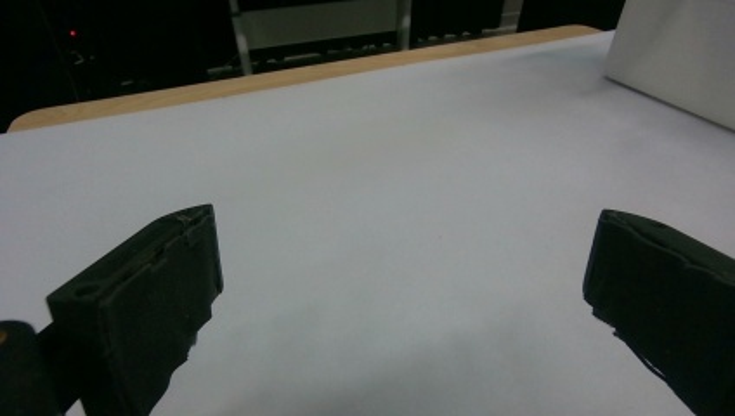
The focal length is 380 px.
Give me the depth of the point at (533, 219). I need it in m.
0.236 m.
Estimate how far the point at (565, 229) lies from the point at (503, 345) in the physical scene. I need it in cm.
9.6 cm.
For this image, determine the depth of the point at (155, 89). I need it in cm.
166.6 cm.
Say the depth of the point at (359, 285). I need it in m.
0.198 m.
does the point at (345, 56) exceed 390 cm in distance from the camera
Nope.
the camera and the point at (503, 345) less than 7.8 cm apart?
Nope.
